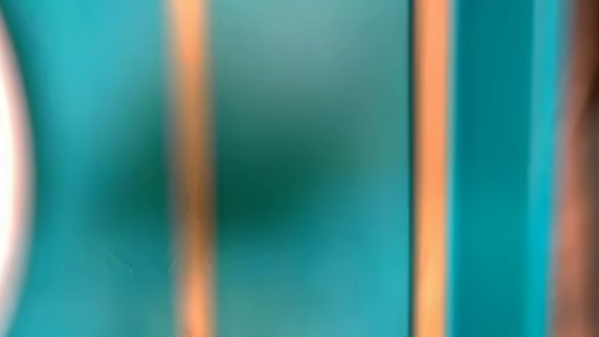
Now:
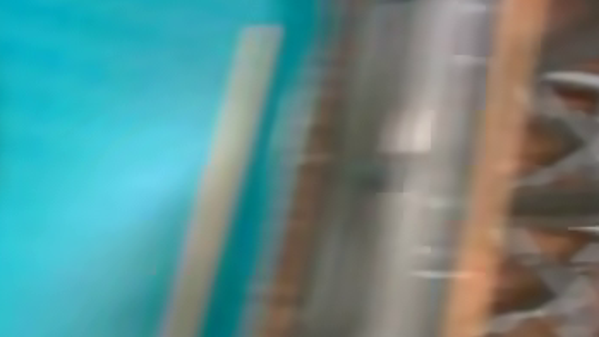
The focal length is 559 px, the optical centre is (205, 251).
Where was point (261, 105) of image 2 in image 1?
out of view
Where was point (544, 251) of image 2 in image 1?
out of view
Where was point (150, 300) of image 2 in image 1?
[341, 124]
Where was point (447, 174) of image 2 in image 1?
out of view
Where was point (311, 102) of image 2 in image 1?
out of view
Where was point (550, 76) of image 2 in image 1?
out of view
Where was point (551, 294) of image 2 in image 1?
out of view
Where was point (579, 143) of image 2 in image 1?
out of view
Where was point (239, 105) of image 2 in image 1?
out of view
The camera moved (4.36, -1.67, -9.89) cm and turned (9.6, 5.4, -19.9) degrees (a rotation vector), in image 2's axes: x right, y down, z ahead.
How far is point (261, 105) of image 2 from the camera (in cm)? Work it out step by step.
Same point in image 1: out of view, so can't triangulate
Depth by eye ≈ 21.6 cm
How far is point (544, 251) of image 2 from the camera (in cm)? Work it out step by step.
Same point in image 1: out of view, so can't triangulate
Depth by eye ≈ 21.1 cm
